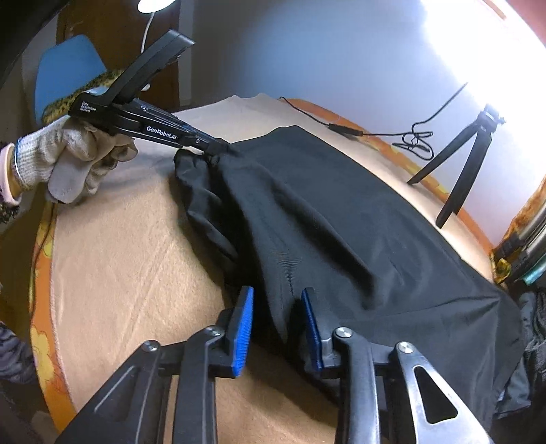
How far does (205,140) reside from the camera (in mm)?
205

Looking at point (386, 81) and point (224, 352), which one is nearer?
point (224, 352)

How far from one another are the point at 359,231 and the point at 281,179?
93mm

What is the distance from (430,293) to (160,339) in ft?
0.739

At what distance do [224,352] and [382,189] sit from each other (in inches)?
9.82

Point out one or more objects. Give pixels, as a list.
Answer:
- white knit glove (41, 150)

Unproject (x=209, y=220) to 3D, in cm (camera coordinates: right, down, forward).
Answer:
(-5.3, -1.3, 16.7)

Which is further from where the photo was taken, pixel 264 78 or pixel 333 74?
pixel 264 78

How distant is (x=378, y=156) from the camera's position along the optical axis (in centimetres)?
31.9

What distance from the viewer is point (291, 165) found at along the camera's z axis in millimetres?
236

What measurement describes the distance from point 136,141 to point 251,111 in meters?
0.230

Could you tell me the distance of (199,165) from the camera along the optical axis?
0.212 m

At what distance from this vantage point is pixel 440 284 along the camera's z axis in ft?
0.515

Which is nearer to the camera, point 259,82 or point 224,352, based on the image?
point 224,352

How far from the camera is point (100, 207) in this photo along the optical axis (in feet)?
0.579

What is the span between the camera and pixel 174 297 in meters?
0.136

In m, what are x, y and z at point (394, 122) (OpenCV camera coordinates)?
(0.249, -0.234, 0.334)

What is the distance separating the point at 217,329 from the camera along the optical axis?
78 mm
